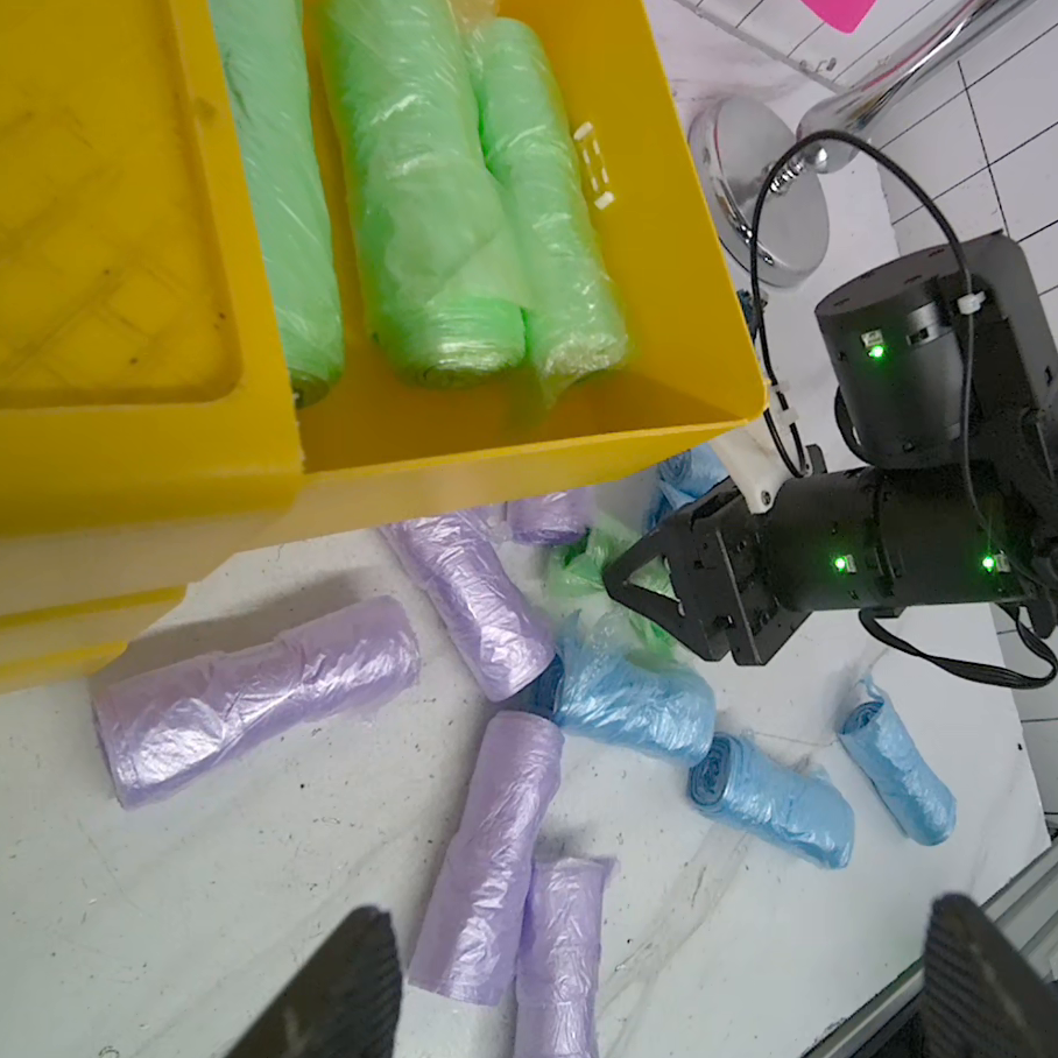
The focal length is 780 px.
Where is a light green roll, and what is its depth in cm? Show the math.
Location: (577, 329)
Edge pixels: (506, 18), (584, 376)
Span in the image = √((584 − 506)² + (376 − 18)²) = 366 px
Actual span ≈ 10.5 cm
Distance from the camera = focal length × actual span / span in the image = 780 × 10.5 / 366 = 22.4 cm
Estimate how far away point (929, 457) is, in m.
0.278
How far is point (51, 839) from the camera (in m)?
0.258
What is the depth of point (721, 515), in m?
0.330
